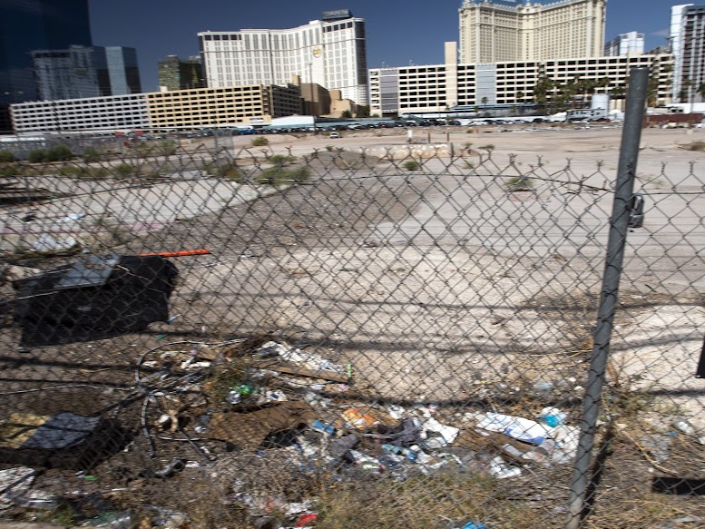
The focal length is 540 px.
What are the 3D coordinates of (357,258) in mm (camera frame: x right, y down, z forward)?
(87, -74, 6996)

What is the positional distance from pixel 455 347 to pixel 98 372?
2753 mm

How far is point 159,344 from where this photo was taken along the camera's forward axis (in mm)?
4655

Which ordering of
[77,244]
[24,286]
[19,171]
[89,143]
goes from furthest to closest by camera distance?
[89,143], [77,244], [24,286], [19,171]

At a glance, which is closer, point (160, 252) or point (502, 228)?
point (160, 252)

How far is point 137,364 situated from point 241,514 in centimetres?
213

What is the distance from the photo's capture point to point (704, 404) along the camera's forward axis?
3253 millimetres

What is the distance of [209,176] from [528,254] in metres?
4.79

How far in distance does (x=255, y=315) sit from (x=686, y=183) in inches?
496

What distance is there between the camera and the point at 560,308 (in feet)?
16.2

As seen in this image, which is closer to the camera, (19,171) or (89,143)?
(19,171)

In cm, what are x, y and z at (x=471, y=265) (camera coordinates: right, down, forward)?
(147, 2, 660)

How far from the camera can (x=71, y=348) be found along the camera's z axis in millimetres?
4743

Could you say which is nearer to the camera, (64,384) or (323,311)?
(64,384)

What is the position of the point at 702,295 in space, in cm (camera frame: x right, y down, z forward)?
(338, 30, 502)

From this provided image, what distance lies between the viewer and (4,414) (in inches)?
144

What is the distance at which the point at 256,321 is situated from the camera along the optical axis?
505cm

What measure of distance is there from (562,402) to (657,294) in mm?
2406

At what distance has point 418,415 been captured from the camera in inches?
138

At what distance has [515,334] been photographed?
453cm

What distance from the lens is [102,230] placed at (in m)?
9.71

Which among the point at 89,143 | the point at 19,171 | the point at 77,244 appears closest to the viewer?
the point at 19,171

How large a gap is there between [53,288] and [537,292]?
14.8 ft
